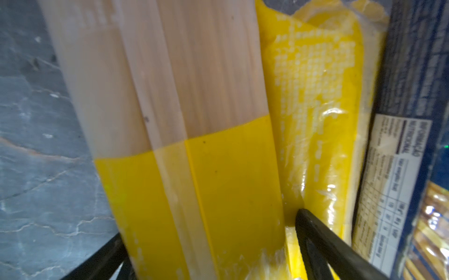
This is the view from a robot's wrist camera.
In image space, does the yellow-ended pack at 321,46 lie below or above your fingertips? The yellow-ended pack at 321,46 appears above the fingertips in the camera image.
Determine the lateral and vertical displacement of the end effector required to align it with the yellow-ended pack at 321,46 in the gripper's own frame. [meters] Shift 0.046 meters to the right and 0.089 meters up.
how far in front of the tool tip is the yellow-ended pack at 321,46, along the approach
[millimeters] About 19 millimeters along the axis.
